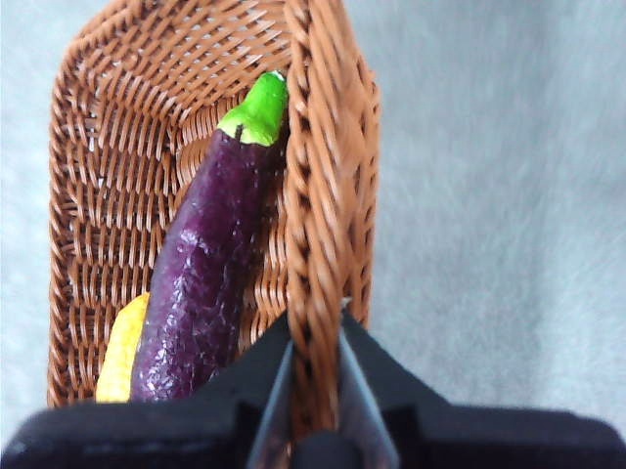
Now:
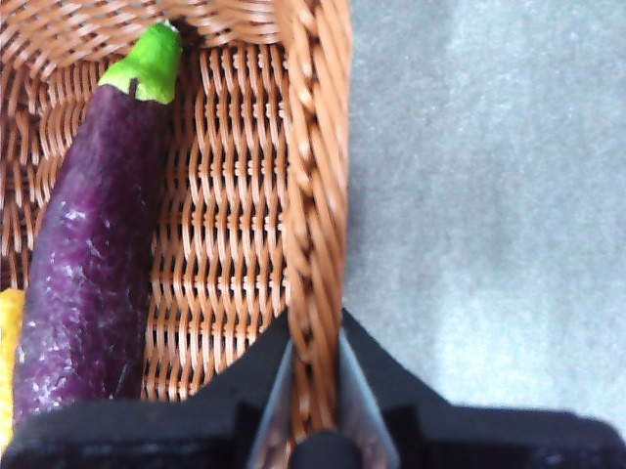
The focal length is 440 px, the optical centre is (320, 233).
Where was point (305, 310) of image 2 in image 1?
moved
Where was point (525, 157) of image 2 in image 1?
[582, 241]
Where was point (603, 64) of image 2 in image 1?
out of view
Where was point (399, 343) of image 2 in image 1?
[497, 359]
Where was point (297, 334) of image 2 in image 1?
moved
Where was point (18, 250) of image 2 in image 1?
hidden
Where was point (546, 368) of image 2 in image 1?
[600, 380]
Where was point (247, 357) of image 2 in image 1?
on the gripper
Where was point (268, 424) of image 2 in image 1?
on the gripper
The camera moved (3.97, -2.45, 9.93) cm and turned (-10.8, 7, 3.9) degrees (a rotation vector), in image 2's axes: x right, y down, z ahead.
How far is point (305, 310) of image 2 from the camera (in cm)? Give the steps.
Same point in image 1: it moved, so can't triangulate
Depth by eye ~ 10.3 cm
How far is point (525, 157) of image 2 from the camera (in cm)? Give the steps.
Same point in image 1: (582, 241)
Lens distortion: small
Without the rotation = (582, 241) rotated by (10.8, -7, -3.9) degrees = (515, 144)
Parallax in y = 144 - 157 = -13 px
Pixels from centre = 144 - 233 = -89 px
Depth = (focal length * move down - pixels from centre * move ahead) / parallax = (440 * (-2.45) - (-89) * 9.93) / (-13) = (-1078 - (-883.77)) / (-13) = -194.23 / (-13) = 14.9 cm
